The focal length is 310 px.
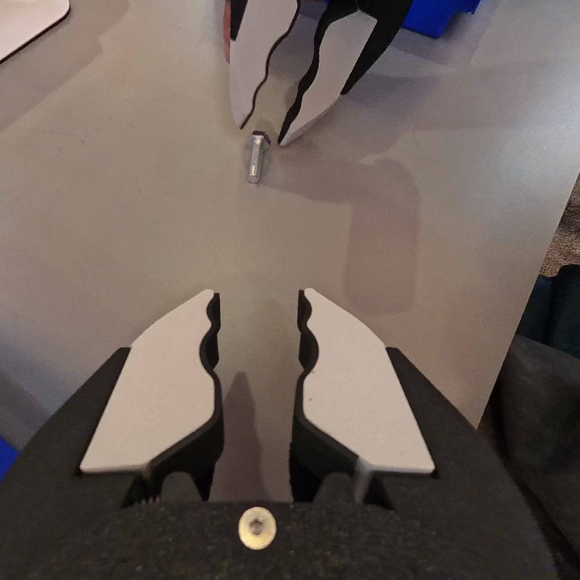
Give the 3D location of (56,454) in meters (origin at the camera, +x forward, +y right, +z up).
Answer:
(0.056, -0.049, -0.034)

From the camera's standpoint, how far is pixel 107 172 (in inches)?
9.44

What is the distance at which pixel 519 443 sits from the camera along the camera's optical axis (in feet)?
0.723

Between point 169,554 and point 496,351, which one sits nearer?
point 169,554

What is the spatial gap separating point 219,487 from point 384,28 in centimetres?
27.7

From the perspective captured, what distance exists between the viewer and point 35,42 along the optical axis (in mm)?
295

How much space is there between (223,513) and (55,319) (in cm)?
20.2

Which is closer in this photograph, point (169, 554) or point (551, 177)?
point (169, 554)

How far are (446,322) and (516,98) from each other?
0.234m

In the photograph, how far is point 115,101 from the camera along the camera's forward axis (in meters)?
0.271

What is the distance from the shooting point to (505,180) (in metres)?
0.268

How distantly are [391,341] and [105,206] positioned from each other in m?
0.229

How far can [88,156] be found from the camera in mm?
244

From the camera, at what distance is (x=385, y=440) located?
66mm

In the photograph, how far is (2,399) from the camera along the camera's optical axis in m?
0.164

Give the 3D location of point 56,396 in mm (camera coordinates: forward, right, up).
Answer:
(168, -142, -65)

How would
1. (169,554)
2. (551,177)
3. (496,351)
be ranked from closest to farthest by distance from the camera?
(169,554)
(496,351)
(551,177)

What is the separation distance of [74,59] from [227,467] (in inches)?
14.94

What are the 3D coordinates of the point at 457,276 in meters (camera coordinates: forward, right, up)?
(0.228, 0.116, 0.008)

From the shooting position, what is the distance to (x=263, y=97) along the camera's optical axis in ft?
0.942

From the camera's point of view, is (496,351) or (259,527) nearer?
(259,527)

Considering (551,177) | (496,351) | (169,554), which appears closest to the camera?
(169,554)

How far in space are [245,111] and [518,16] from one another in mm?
330
